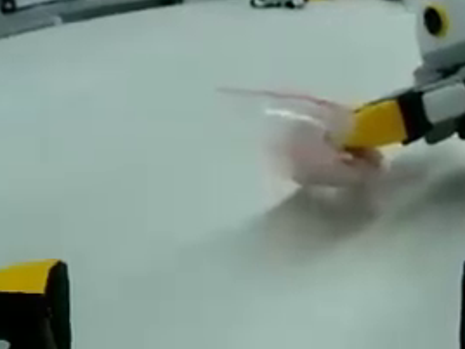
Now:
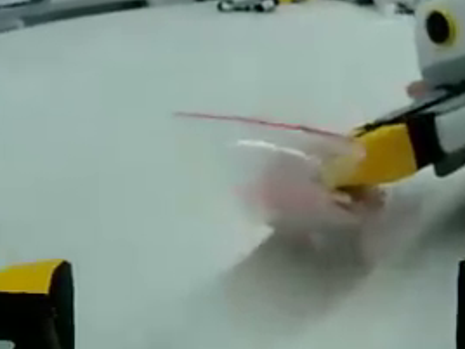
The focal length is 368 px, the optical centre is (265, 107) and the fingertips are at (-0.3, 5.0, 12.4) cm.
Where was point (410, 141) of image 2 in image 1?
[400, 113]
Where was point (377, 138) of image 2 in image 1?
[375, 110]
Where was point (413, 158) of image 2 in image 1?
[403, 127]
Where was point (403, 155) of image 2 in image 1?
[395, 124]
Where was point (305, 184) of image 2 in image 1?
[319, 144]
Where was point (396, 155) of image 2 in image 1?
[389, 123]
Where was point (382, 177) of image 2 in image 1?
[378, 141]
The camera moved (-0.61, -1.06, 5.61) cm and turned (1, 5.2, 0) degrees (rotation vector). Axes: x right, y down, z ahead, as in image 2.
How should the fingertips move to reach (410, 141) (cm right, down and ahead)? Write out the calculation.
Same point in image 1: (400, 113)
Lens distortion: small
Without the rotation = (400, 113) rotated by (-1, -5.2, 0) degrees = (363, 119)
Disparity in x = 363 - 410 = -47 px
Pixels from centre = 363 - 265 = 98 px
Depth = (focal length * move right - pixels from centre * move ahead) / disparity = (368 * (-0.61) - 98 * 5.61) / (-47) = (-224.48 - 549.78) / (-47) = -774.26 / (-47) = 16.5 cm
Right of the camera ≈ 6.9 cm
Down from the camera ≈ 1.6 cm
Offset = (right, down, depth) - fingertips = (6.9, 1.6, 16.5) - (-0.3, 5.0, 12.4) = (7.2, -3.4, 4.1) cm
Would closing now pinch that exact spot? no
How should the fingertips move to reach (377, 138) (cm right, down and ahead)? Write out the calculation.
Same point in image 1: (375, 110)
Lens distortion: small
Without the rotation = (375, 110) rotated by (-1, -5.2, 0) degrees = (340, 116)
Disparity in x = 340 - 377 = -37 px
Pixels from centre = 340 - 265 = 75 px
Depth = (focal length * move right - pixels from centre * move ahead) / disparity = (368 * (-0.61) - 75 * 5.61) / (-37) = (-224.48 - 420.75) / (-37) = -645.23 / (-37) = 17.4 cm
Right of the camera ≈ 5.5 cm
Down from the camera ≈ 1.5 cm
Offset = (right, down, depth) - fingertips = (5.5, 1.5, 17.4) - (-0.3, 5.0, 12.4) = (5.8, -3.5, 5.0) cm
Would closing now pinch that exact spot? no
